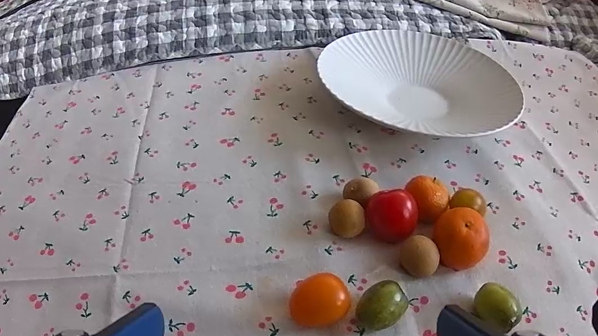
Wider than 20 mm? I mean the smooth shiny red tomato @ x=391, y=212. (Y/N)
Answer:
Y.
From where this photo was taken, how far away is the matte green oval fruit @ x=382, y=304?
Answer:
About 246 mm.
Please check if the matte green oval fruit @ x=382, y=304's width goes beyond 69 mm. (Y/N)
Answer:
N.
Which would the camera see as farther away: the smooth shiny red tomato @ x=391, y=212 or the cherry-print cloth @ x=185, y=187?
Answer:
The cherry-print cloth.
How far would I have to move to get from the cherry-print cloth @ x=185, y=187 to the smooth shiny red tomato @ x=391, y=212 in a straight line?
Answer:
About 172 mm.
